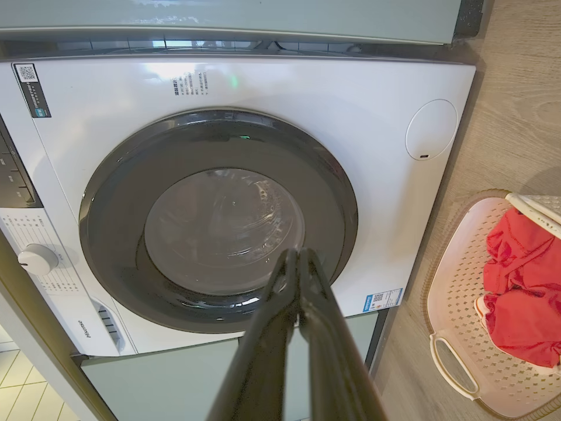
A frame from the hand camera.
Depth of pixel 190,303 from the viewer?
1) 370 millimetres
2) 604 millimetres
2
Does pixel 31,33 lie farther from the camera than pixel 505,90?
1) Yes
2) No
2
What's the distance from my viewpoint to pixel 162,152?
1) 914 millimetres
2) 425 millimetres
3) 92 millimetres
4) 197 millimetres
2
